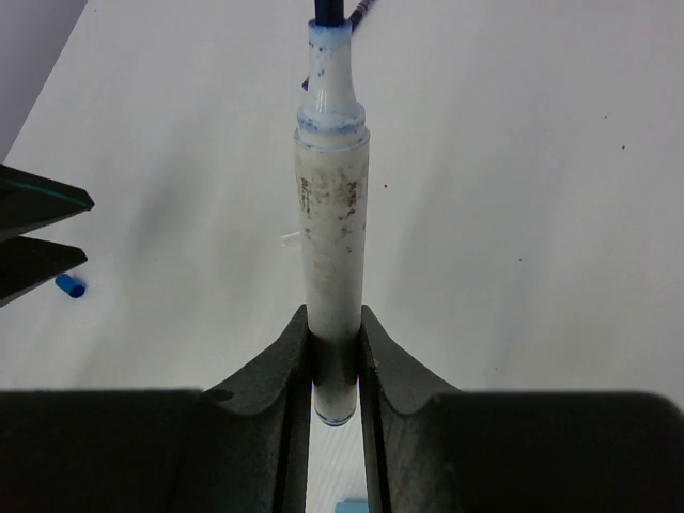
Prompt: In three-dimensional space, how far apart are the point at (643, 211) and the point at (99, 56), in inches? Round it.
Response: 24 inches

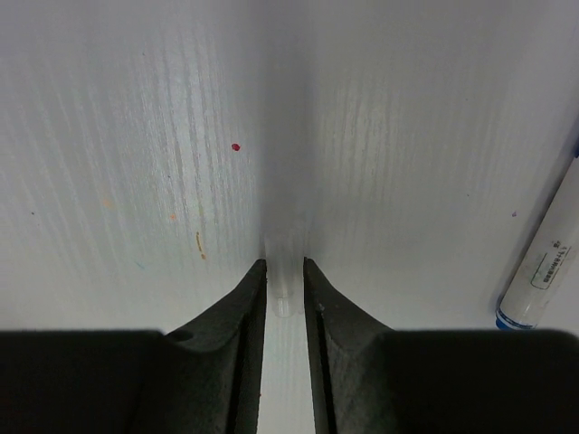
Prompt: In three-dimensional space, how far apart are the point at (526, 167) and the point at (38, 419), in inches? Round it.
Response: 6 inches

